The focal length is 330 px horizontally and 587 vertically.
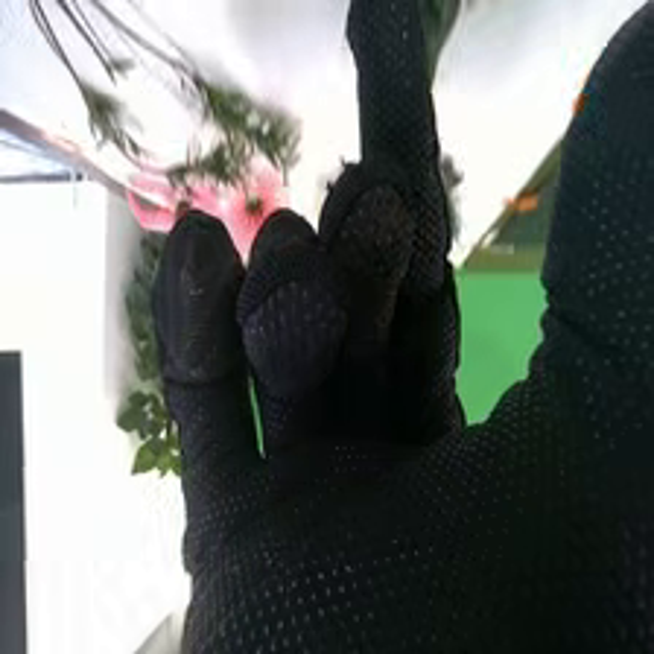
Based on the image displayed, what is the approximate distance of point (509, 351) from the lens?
1.146 meters

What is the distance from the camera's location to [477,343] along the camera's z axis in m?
1.164

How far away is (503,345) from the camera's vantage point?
1148 mm
